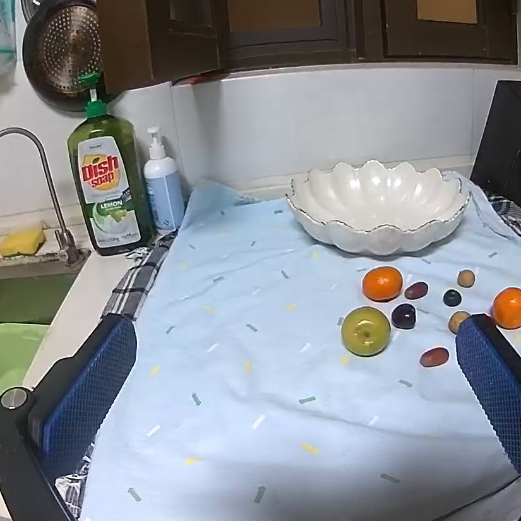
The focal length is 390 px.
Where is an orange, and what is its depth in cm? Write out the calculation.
Position in the image: (383, 285)
Endpoints: (362, 284), (401, 284)
Apparent size = 401 - 362 = 39 px
Physical size ≈ 4.6 cm
Distance from the camera = focal length * physical size / apparent size = 390 * 4.6 / 39 = 46.0 cm
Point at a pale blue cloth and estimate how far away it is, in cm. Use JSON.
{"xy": [260, 456], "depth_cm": 25.5}
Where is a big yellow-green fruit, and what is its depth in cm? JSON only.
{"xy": [365, 328], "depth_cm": 34.9}
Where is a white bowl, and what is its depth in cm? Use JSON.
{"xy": [376, 211], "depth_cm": 66.6}
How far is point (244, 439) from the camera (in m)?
0.271
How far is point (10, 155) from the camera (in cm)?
60.9
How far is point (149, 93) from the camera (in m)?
0.622
